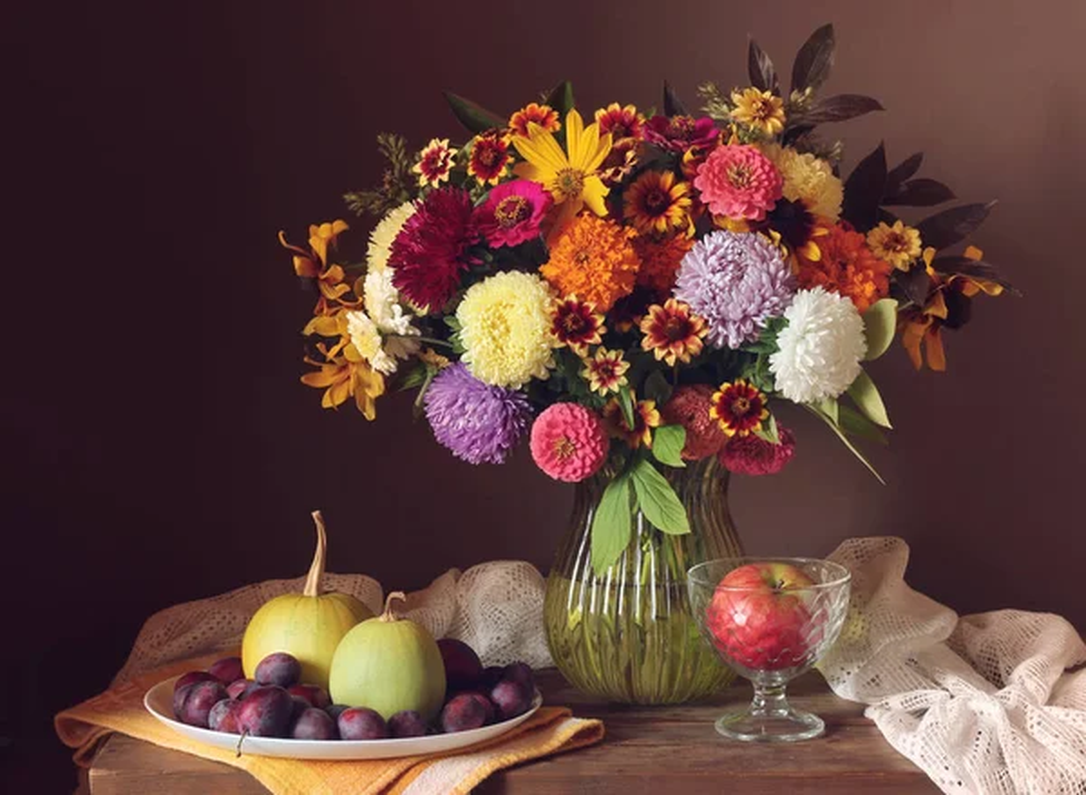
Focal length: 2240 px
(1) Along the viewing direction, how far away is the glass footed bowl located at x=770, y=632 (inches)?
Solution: 59.7
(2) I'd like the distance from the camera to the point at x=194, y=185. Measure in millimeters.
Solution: 1844
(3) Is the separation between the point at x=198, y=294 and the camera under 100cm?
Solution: no
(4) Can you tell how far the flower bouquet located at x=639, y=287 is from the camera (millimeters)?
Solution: 1547
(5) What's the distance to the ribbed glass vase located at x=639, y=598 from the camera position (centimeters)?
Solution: 159.1
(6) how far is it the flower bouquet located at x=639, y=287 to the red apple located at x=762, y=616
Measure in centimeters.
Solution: 24.1
